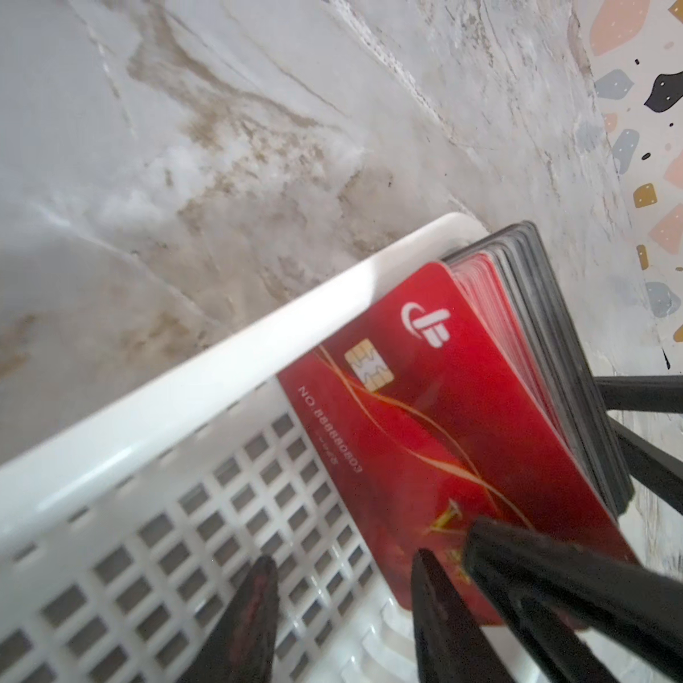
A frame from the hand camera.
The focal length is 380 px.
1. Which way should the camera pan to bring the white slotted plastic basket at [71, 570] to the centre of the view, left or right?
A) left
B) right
A
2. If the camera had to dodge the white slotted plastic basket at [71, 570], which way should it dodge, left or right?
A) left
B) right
B
